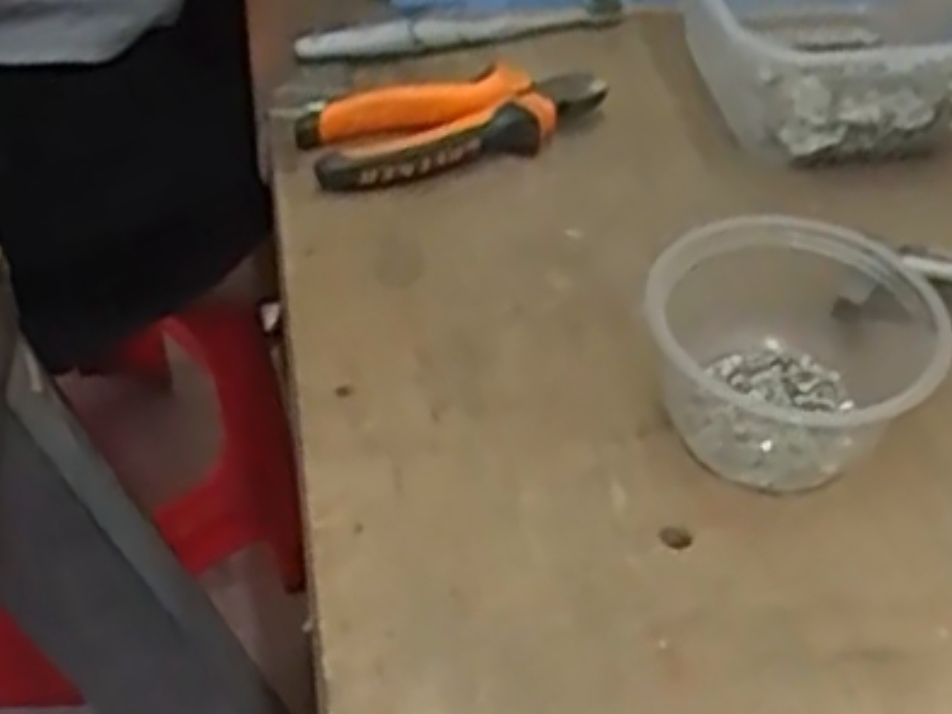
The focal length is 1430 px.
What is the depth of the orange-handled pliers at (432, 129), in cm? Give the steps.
Edge pixels: (303, 150), (607, 84)
True size across the view: about 15.0 cm
Apparent size = sqrt((607 - 303)^2 + (150 - 84)^2) = 311 px
Depth = focal length * true size / apparent size = 1430 * 15.0 / 311 = 69.0 cm
